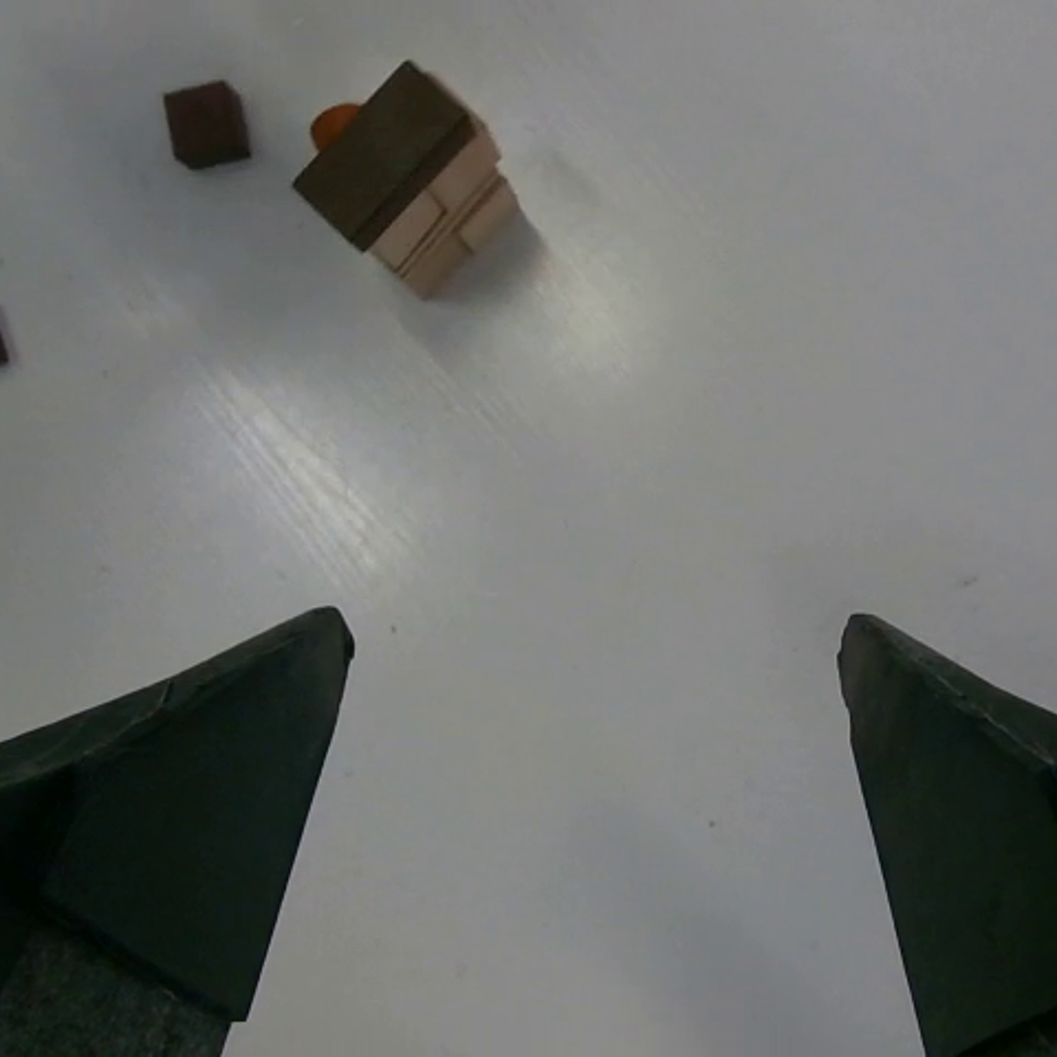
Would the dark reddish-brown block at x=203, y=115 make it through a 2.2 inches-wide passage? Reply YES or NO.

YES.

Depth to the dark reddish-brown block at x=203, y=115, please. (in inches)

About 14.8 inches.

